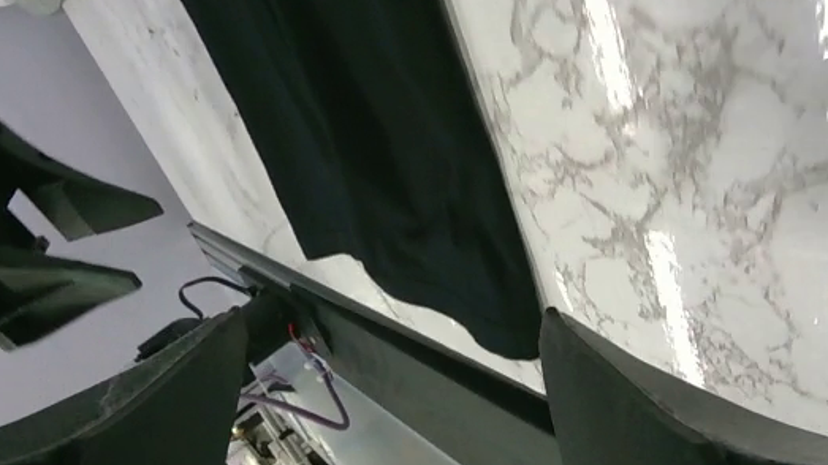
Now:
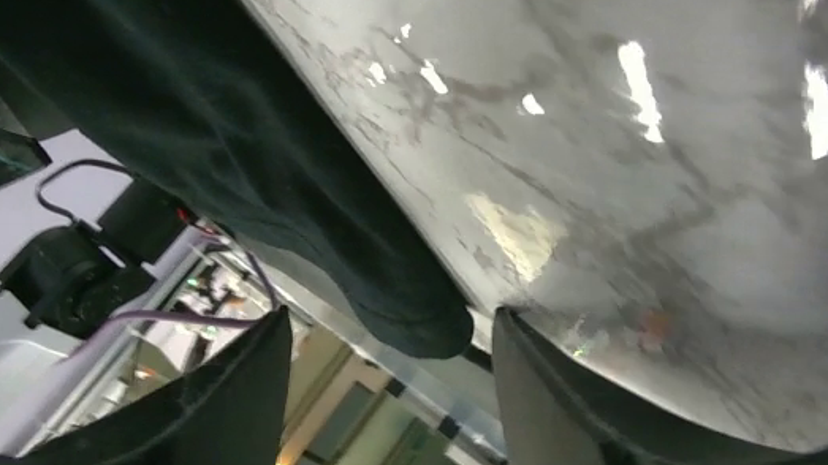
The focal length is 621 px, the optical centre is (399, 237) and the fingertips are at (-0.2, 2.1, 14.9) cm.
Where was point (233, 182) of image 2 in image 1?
[419, 247]
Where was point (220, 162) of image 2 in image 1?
[415, 234]
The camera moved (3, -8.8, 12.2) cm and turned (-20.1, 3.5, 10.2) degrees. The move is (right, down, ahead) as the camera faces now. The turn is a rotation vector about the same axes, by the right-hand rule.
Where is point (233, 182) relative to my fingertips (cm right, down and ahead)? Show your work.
In image 1: (419, 247)
Lens distortion: small
Corrected for the turn = (419, 247) rotated by (20.1, -3.5, -10.2) degrees = (362, 22)
Disparity in y = 22 - 182 = -160 px
Pixels from centre = 22 - 237 = -215 px
Depth = (focal length × move down - pixels from centre × move ahead) / disparity = (621 × (-8.8) - (-215) × 12.2) / (-160) = (-5464.8 - (-2623)) / (-160) = -2841.8 / (-160) = 17.8 cm
Right of the camera = (x - centre x) × depth / focal length = (233 - 399) × 17.8 / 621 = -4.8 cm
Down from the camera = (y - centre y) × depth / focal length = (182 - 237) × 17.8 / 621 = -1.6 cm
From the fingertips = (right, down, depth) - fingertips = (-4.8, -1.6, 17.8) - (-0.2, 2.1, 14.9) = (-4.6, -3.7, 2.9) cm
Is that point where the fingertips would close? no
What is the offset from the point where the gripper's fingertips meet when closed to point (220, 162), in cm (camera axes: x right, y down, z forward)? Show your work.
In image 1: (415, 234)
Lens distortion: small
Corrected for the turn = (415, 234) rotated by (20.1, -3.5, -10.2) degrees = (355, 8)
Disparity in y = 8 - 162 = -154 px
Pixels from centre = 8 - 237 = -229 px
Depth = (focal length × move down - pixels from centre × move ahead) / disparity = (621 × (-8.8) - (-229) × 12.2) / (-154) = (-5464.8 - (-2793.8)) / (-154) = -2671 / (-154) = 17.3 cm
Right of the camera = (x - centre x) × depth / focal length = (220 - 399) × 17.3 / 621 = -5.0 cm
Down from the camera = (y - centre y) × depth / focal length = (162 - 237) × 17.3 / 621 = -2.1 cm
From the fingertips = (right, down, depth) - fingertips = (-5.0, -2.1, 17.3) - (-0.2, 2.1, 14.9) = (-4.8, -4.2, 2.4) cm
Is that point where the fingertips would close? no
